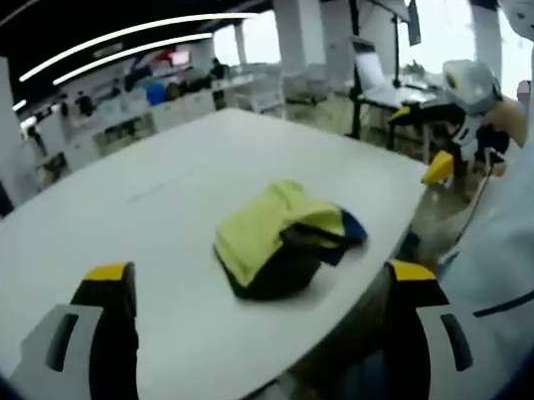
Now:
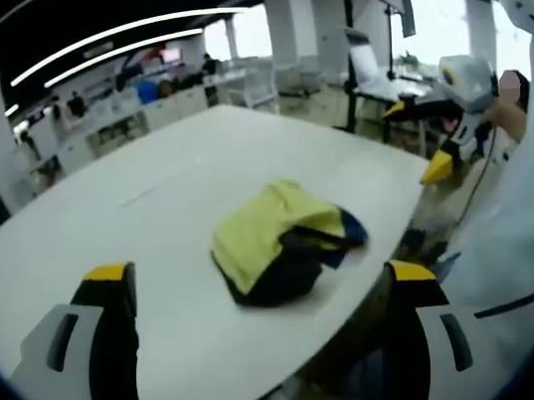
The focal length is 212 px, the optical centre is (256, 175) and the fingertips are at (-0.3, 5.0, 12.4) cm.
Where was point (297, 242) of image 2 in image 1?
[297, 238]
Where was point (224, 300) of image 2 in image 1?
[224, 293]
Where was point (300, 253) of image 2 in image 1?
[300, 249]
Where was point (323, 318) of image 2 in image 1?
[321, 314]
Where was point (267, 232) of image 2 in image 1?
[269, 228]
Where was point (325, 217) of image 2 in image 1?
[326, 216]
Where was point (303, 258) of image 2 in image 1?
[303, 254]
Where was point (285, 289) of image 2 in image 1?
[284, 283]
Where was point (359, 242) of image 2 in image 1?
[358, 241]
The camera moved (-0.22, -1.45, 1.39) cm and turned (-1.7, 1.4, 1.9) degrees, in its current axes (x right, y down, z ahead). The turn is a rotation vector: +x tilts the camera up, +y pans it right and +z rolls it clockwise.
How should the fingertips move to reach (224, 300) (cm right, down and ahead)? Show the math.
In image 1: (224, 293)
Lens distortion: too large to triangulate
Estimated depth ~ 28.3 cm
Right of the camera ~ -5.0 cm
Down from the camera ~ 19.1 cm
Offset = (right, down, depth) - fingertips = (-5.0, 19.1, 28.3) - (-0.3, 5.0, 12.4) = (-4.7, 14.1, 15.9) cm
Between the fingers? no
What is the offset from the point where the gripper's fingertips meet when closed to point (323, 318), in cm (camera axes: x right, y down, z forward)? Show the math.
In image 1: (321, 314)
Lens distortion: too large to triangulate
Estimated depth ~ 23.5 cm
Right of the camera ~ 9.3 cm
Down from the camera ~ 20.0 cm
Offset = (right, down, depth) - fingertips = (9.3, 20.0, 23.5) - (-0.3, 5.0, 12.4) = (9.6, 15.0, 11.1) cm
Between the fingers? no
